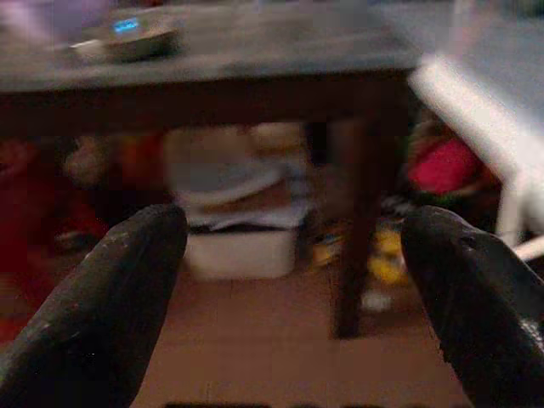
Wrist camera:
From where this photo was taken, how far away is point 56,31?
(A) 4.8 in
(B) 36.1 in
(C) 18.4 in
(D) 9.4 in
C
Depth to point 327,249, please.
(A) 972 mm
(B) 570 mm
A
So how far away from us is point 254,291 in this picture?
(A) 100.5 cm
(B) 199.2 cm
A
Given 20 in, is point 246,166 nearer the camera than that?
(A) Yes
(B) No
B
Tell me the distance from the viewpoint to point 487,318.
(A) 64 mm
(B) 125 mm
A
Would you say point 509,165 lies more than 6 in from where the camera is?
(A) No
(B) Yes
B
